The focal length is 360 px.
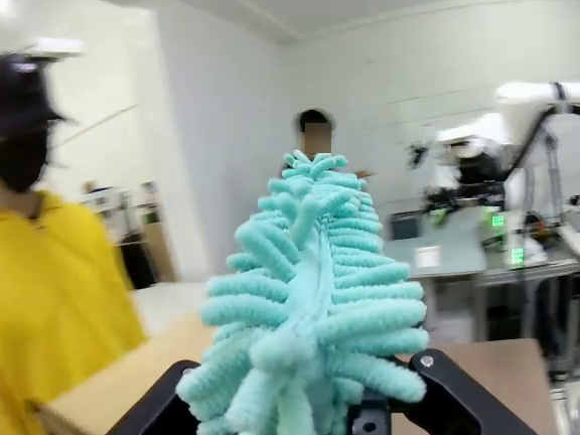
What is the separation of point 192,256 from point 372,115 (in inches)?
81.46

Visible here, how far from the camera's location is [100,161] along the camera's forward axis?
370.7cm

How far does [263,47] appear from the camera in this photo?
2.949 metres

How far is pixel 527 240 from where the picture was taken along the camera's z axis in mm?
1570

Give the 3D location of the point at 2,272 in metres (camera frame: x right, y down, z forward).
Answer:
(-0.463, 0.085, 0.452)

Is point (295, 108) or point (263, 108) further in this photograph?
point (295, 108)

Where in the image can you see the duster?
(307, 309)

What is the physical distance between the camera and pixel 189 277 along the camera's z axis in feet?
6.914

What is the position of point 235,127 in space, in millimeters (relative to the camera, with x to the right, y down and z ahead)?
(-375, -618, 2415)

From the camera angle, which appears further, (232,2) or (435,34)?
(435,34)

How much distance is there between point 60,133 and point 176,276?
301.4cm

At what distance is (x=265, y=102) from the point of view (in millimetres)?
2864

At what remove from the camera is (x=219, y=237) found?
2129 millimetres

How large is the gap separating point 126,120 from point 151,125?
1882 millimetres

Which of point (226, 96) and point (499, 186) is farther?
point (226, 96)

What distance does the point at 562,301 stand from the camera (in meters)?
1.503

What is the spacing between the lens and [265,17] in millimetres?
2617

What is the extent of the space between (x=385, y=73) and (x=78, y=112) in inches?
133.35
